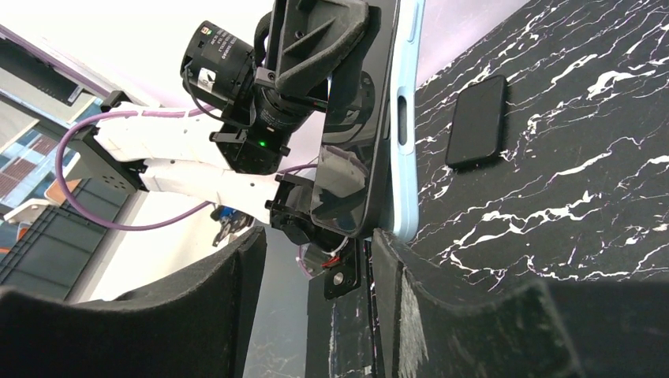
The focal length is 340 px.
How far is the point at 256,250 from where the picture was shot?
12.6cm

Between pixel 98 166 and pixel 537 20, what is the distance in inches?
26.15

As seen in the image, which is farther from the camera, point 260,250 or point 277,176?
point 277,176

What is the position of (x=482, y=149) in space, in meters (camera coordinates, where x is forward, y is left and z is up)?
(0.442, -0.191, 0.056)

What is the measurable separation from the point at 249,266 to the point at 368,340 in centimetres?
35.9

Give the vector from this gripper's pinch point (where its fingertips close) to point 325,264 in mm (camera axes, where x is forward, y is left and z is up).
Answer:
(417, 8, -102)

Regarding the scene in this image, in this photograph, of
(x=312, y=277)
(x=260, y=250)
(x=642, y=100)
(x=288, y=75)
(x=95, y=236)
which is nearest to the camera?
(x=260, y=250)

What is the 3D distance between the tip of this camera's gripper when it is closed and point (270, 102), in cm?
18.6

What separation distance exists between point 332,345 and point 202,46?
39.4 centimetres

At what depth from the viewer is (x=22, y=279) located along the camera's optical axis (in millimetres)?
1760

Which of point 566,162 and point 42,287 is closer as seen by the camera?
point 566,162

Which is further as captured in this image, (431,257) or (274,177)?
(274,177)

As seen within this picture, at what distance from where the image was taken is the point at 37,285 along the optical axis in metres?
1.789

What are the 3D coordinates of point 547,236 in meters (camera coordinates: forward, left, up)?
(0.336, -0.210, -0.044)

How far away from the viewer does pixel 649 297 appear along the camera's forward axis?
0.108 ft

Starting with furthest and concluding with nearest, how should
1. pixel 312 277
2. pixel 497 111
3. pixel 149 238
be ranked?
pixel 149 238 → pixel 312 277 → pixel 497 111

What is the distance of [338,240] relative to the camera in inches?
21.48

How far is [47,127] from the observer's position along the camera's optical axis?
2570 mm

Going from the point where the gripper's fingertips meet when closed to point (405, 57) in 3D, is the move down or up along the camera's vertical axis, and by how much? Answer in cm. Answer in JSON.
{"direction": "up", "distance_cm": 7.1}

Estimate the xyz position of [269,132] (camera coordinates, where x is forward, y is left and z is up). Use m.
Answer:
(0.350, 0.067, 0.061)

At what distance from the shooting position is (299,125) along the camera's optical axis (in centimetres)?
33.9

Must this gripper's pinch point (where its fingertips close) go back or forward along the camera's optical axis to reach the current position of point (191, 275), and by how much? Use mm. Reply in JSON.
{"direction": "back", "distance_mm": 60}

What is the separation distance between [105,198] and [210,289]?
2570 millimetres

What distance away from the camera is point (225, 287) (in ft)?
0.296

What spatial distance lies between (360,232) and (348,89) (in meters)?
0.079

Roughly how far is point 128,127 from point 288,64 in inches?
11.60

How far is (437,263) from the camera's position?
415 mm
